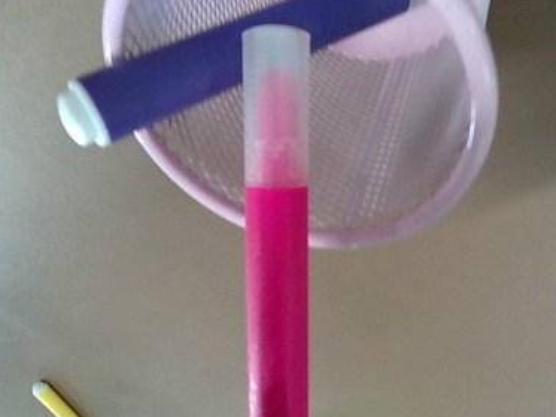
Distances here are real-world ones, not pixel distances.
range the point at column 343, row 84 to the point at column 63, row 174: 197 millimetres.
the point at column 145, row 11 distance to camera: 138 millimetres.
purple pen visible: Yes.
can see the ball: No.
